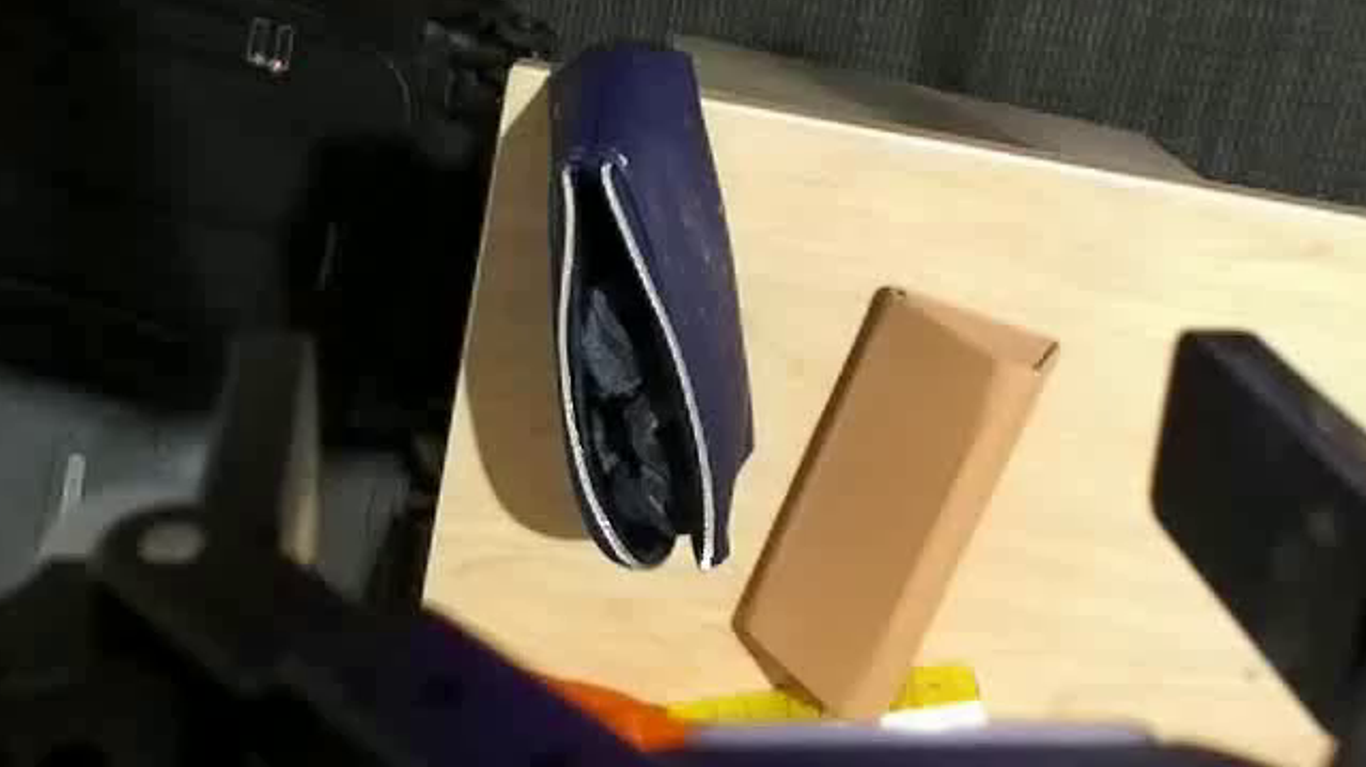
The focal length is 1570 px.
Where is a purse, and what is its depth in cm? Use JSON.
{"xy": [640, 225], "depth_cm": 51.3}
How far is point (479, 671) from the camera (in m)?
0.094
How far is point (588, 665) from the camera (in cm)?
68.5
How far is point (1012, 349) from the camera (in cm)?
58.5
